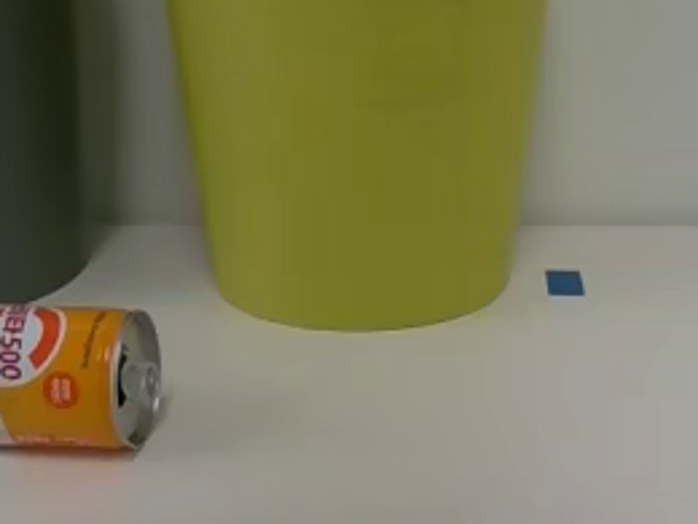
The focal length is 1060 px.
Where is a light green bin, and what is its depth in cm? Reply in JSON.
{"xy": [358, 30], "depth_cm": 43.8}
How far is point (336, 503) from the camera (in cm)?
37.2
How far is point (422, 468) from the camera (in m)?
0.39
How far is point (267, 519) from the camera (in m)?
0.36
